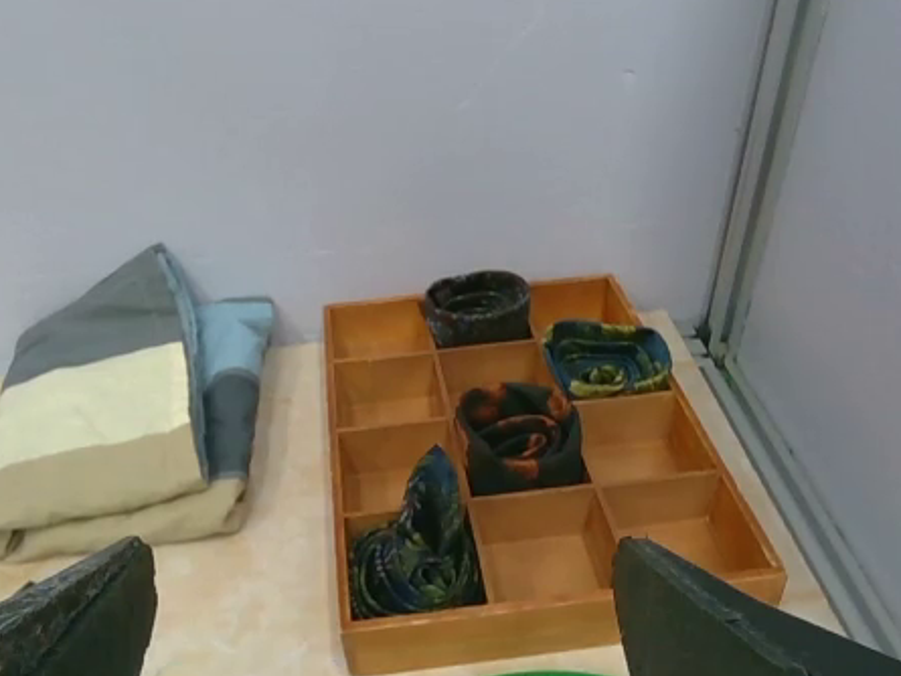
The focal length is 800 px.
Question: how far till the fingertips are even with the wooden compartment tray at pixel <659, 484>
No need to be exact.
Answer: Estimated 23 centimeters.

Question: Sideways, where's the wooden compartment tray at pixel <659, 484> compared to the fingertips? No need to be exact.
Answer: For the wooden compartment tray at pixel <659, 484>: 17 centimeters to the right.

